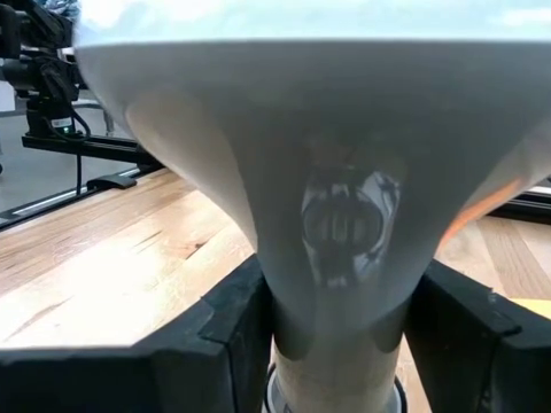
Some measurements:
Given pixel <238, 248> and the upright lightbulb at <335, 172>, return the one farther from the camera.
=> pixel <238, 248>
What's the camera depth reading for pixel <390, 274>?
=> around 6.9 cm
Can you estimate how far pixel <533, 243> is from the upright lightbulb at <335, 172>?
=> around 40.8 cm
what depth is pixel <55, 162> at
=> around 339.5 cm
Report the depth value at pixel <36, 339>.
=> around 23.0 cm
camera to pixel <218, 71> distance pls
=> around 4.9 cm
